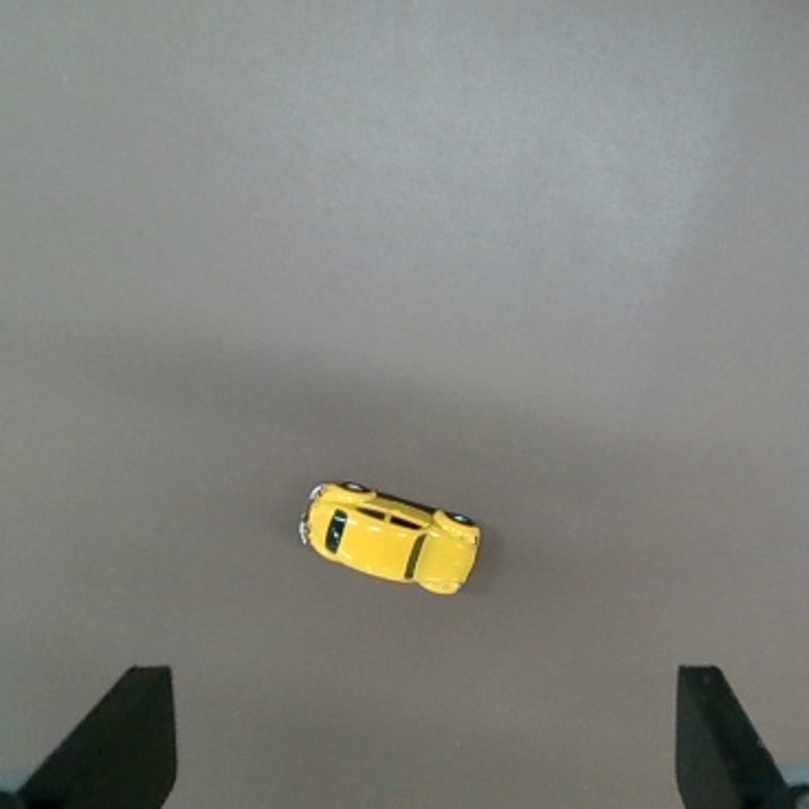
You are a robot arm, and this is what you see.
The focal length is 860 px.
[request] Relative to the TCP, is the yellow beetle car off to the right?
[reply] no
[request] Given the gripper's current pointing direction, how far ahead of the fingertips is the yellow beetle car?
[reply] Measured along the approach axis, the fingertips are short of the yellow beetle car by 33.6 centimetres.
